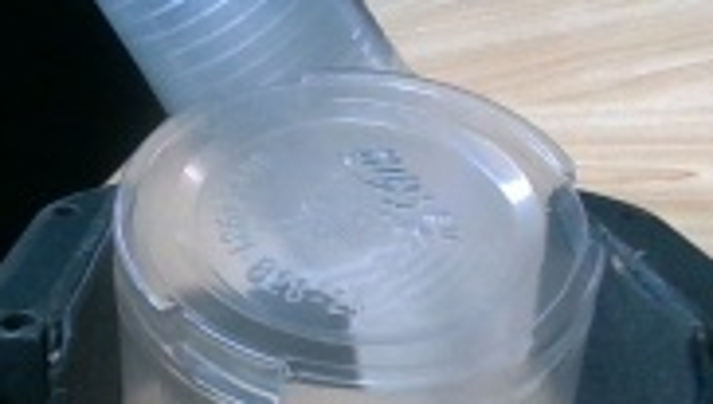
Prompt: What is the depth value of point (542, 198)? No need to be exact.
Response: 11 cm

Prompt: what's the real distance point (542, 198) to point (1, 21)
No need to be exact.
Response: 107 cm

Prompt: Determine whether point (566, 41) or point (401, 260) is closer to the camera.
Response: Point (401, 260)

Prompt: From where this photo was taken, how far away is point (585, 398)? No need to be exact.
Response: 11 cm

